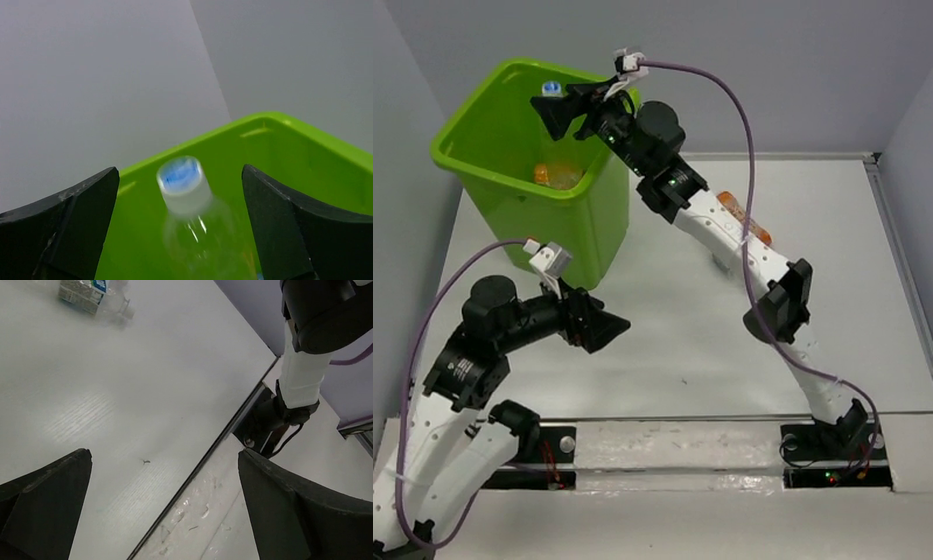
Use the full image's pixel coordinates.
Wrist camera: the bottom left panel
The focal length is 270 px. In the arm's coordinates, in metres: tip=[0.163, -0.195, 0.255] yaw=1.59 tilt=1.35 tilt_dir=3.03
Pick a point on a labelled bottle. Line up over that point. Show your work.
Labelled bottle: pixel (85, 281)
Going straight down, the gripper lands at: (73, 500)
Error right in the picture ≈ -0.043 m, after correcting for the viewing angle (in raw pixels, the point is right of the landing spot)
Error up in the picture ≈ 0.320 m
Picture right, in the arm's axes = (cos(yaw), sin(yaw)) = (cos(1.59), sin(1.59)) = (-0.019, 1.000)
Picture up, in the arm's axes = (-sin(yaw), cos(yaw)) = (-1.000, -0.019)
Move = error right × picture right + error up × picture up = -0.043 × (-0.019, 1.000) + 0.320 × (-1.000, -0.019) = (-0.319, -0.049) m
Target = tip + move = (0.163, -0.195) + (-0.319, -0.049) = (-0.156, -0.244) m
Length of the move = √((-0.319)² + (-0.049)²) = 0.323 m
Lined up already (within 0.02 m)? 0.323 ≥ 0.02, so no
